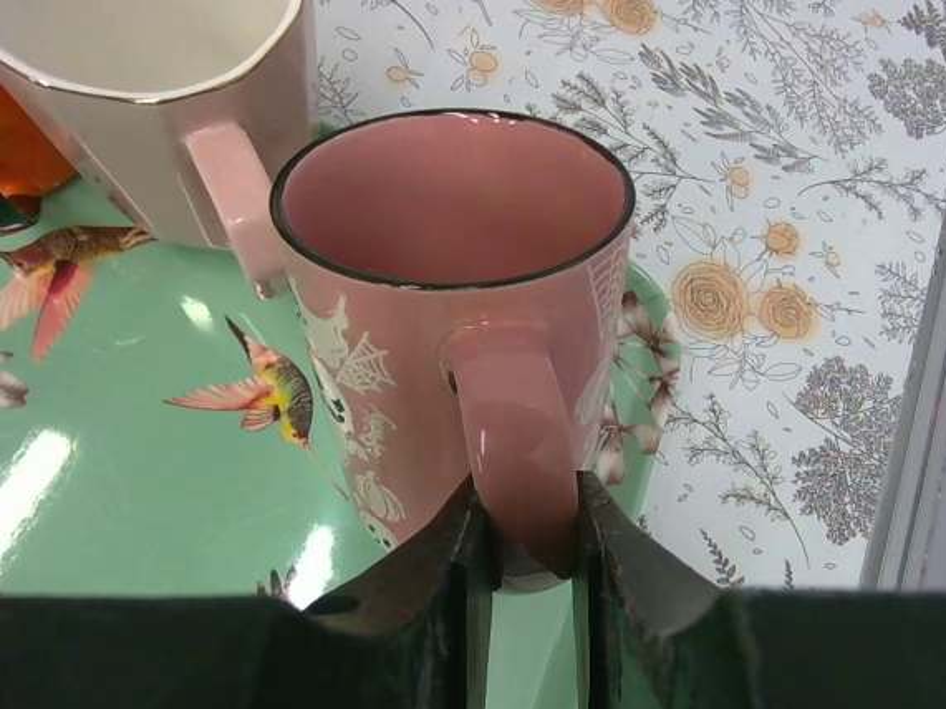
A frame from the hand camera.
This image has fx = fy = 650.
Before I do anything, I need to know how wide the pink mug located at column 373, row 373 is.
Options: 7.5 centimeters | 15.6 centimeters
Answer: 7.5 centimeters
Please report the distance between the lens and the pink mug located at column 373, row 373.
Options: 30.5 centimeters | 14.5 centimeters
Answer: 14.5 centimeters
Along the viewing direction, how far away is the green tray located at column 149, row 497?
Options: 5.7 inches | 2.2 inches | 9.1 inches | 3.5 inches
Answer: 9.1 inches
